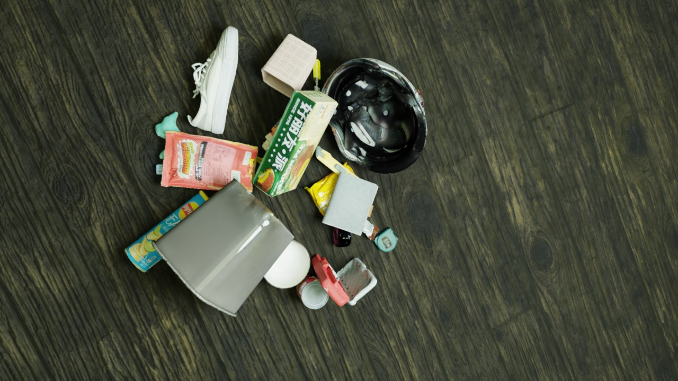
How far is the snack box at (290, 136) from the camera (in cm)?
108.4
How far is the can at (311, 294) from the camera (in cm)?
115.9
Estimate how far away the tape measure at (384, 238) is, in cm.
123.6
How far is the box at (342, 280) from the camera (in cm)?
111.8
